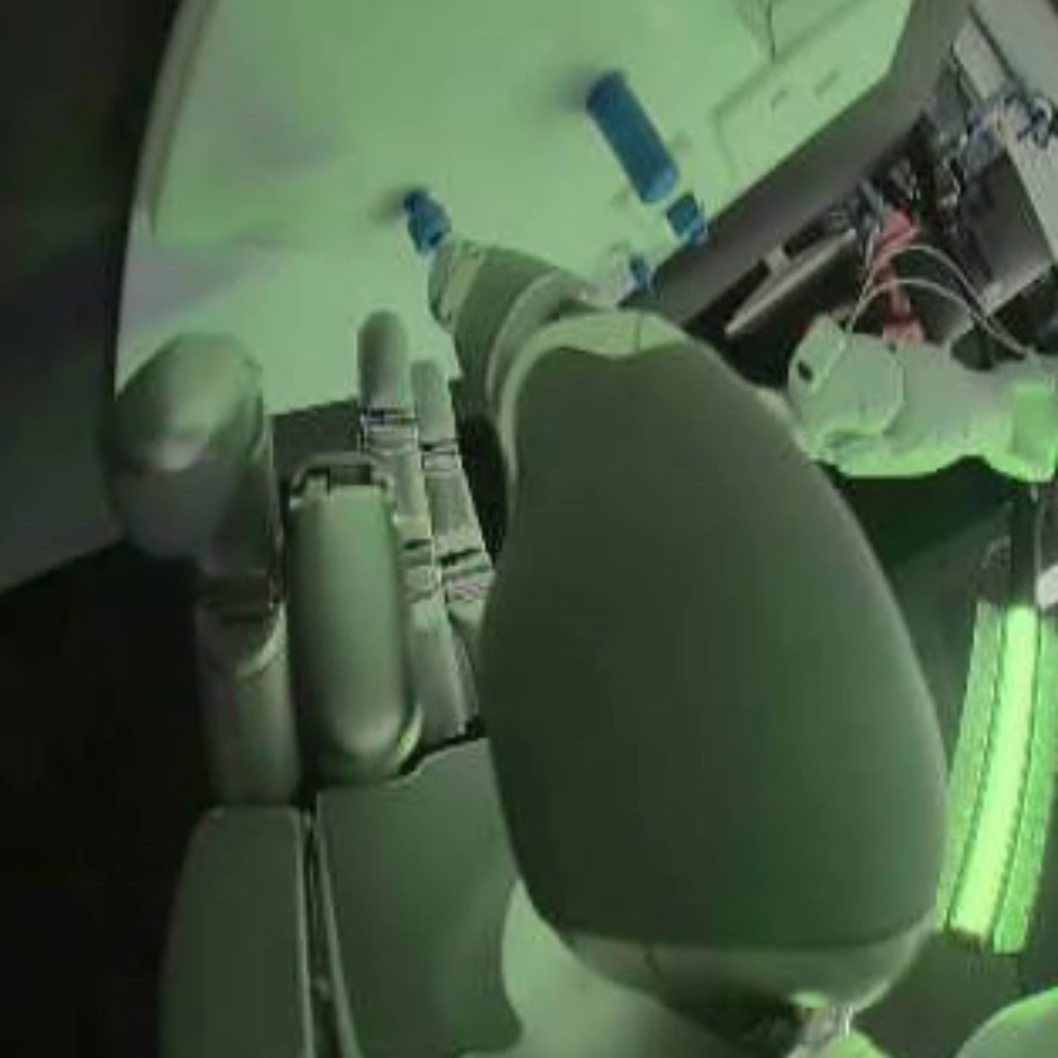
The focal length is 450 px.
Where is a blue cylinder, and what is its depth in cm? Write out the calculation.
Location: (611, 106)
Edges: (599, 82), (668, 198)
Apparent size = √((668 - 599)² + (198 - 82)²) = 135 px
Actual size ≈ 4.3 cm
Distance from the camera = focal length × actual size / apparent size = 450 × 4.3 / 135 = 14.3 cm
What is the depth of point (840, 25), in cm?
17.3
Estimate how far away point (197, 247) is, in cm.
10.0
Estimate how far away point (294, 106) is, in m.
0.088
